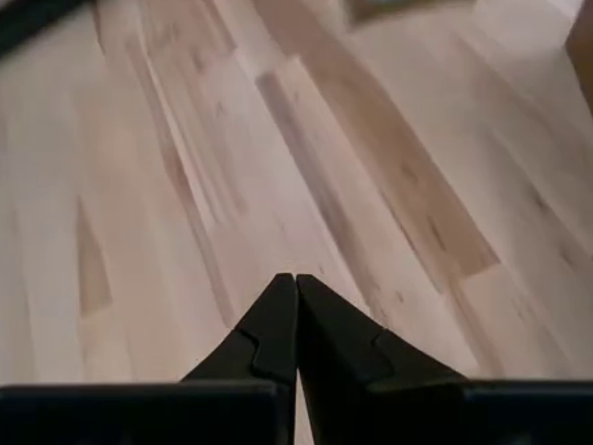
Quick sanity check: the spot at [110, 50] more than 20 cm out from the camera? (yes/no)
Yes.

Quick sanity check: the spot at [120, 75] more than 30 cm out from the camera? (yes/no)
Yes.

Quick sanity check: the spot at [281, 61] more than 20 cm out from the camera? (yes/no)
Yes.

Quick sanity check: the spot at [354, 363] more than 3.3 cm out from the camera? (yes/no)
Yes.

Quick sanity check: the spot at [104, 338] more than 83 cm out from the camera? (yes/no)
No.

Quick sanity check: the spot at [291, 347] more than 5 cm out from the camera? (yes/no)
Yes.

